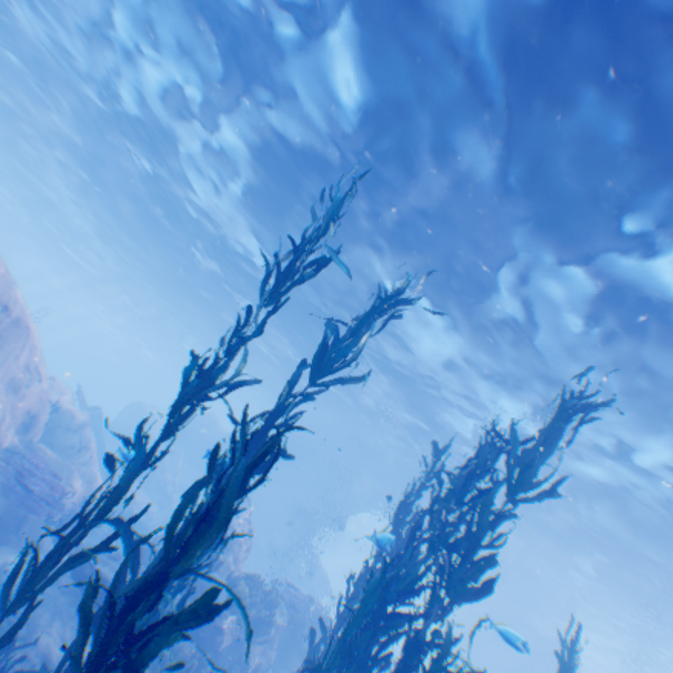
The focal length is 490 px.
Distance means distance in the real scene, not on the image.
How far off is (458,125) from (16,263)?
75.8 m

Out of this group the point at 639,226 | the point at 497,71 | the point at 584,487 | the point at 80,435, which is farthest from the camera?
the point at 584,487

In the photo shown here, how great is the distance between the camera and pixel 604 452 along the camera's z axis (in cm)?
1690

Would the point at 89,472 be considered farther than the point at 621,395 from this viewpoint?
Yes

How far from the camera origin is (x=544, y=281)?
12431mm

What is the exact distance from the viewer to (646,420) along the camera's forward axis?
46.9ft

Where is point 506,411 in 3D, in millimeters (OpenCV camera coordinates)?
(6397, 2812, 18687)

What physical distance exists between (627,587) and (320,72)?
28221mm

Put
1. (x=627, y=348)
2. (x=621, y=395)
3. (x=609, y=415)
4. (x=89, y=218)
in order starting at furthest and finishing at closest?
(x=89, y=218), (x=609, y=415), (x=621, y=395), (x=627, y=348)

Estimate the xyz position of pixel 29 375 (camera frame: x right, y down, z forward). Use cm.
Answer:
(-941, 120, 1492)

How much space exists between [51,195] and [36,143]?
665cm

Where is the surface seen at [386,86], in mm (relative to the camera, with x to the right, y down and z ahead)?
(1075, -5429, 10706)

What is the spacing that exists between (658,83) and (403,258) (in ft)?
26.5

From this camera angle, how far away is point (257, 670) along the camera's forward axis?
1291cm

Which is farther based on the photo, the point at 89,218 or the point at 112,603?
the point at 89,218

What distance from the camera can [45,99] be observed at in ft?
70.0

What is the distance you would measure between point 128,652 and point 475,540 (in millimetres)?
4433

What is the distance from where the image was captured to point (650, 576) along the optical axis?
22.7 m

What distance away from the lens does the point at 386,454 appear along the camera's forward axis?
32.7 m

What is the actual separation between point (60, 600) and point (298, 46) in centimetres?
1298

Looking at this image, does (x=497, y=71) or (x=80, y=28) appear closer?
(x=497, y=71)

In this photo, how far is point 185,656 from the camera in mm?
10713

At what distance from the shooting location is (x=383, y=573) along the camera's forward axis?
239 inches
